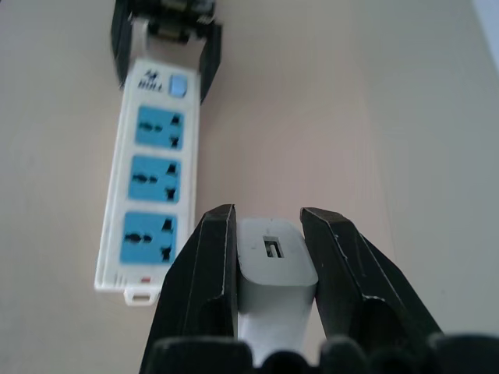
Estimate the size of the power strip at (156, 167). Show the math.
Real size ≈ 19.0 cm
Endpoints: (136, 305), (172, 65)
Size in pixels = √((172 - 136)² + (305 - 65)²) = 243 px
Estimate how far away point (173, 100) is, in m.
0.248
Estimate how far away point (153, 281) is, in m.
0.194
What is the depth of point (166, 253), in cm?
20.4
